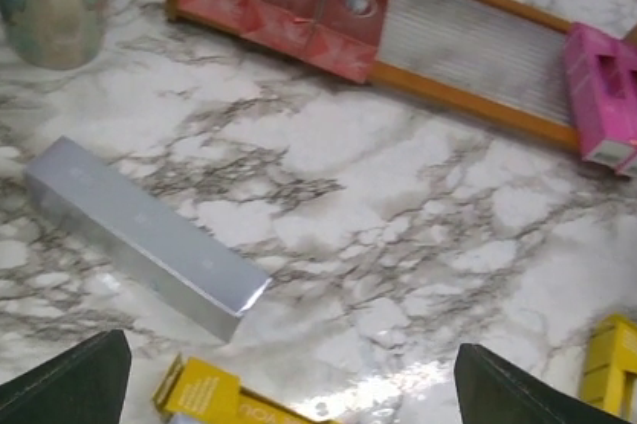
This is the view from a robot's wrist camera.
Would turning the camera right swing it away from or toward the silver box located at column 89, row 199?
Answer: away from
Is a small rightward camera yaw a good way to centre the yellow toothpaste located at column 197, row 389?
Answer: no
